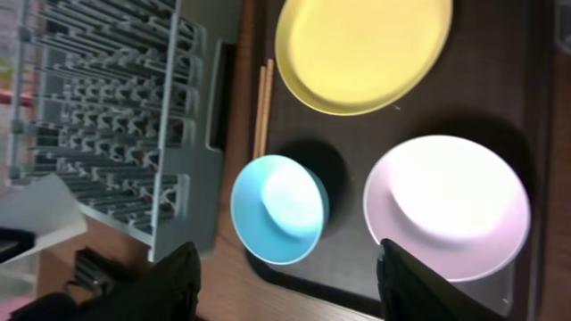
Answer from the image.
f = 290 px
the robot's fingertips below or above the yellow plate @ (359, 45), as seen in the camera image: below
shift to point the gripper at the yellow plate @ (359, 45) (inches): right by 3.2; up by 2.1
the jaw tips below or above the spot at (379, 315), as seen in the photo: above
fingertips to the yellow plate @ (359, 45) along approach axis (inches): 10.5
